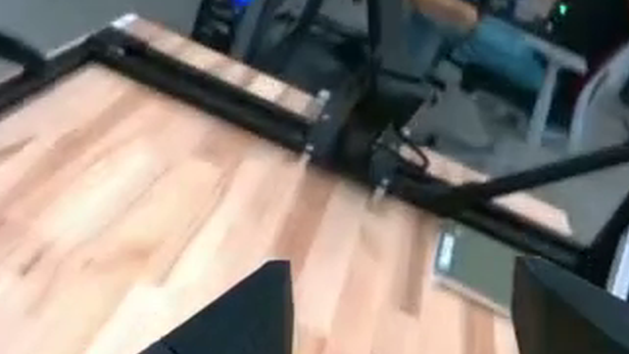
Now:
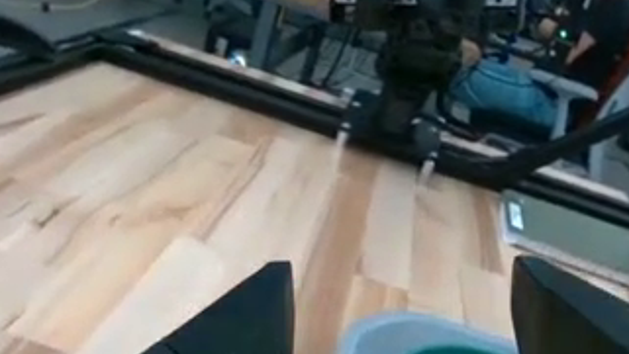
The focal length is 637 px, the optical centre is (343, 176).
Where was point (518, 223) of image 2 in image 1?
[446, 261]
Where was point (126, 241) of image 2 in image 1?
[94, 288]
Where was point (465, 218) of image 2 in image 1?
[400, 252]
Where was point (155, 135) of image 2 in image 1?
[133, 161]
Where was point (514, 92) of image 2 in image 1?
[507, 56]
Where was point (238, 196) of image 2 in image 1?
[198, 232]
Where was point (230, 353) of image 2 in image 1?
on the gripper
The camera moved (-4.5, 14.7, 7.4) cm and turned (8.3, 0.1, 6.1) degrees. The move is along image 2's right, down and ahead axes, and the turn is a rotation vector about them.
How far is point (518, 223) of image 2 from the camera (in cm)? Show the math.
Match in image 1: (446, 261)
Lens distortion: small
With the camera's turn undone = (446, 261) rotated by (-8.3, -0.1, -6.1) degrees = (462, 345)
Shift in y = 345 - 223 = 122 px
Pixels from centre = 345 - 176 = 169 px
Depth = (focal length * move down - pixels from centre * move ahead) / shift = (637 * 14.7 - 169 * 7.4) / 122 = (9363.9 - 1250.6) / 122 = 8113.3 / 122 = 66.5 cm
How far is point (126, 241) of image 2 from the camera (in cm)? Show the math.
Match in image 1: (94, 288)
Lens distortion: small
With the camera's turn undone = (94, 288) rotated by (-8.3, -0.1, -6.1) degrees = (102, 414)
Shift in y = 414 - 241 = 173 px
Pixels from centre = 414 - 176 = 238 px
Depth = (focal length * move down - pixels from centre * move ahead) / shift = (637 * 14.7 - 238 * 7.4) / 173 = (9363.9 - 1761.2) / 173 = 7602.7 / 173 = 43.9 cm
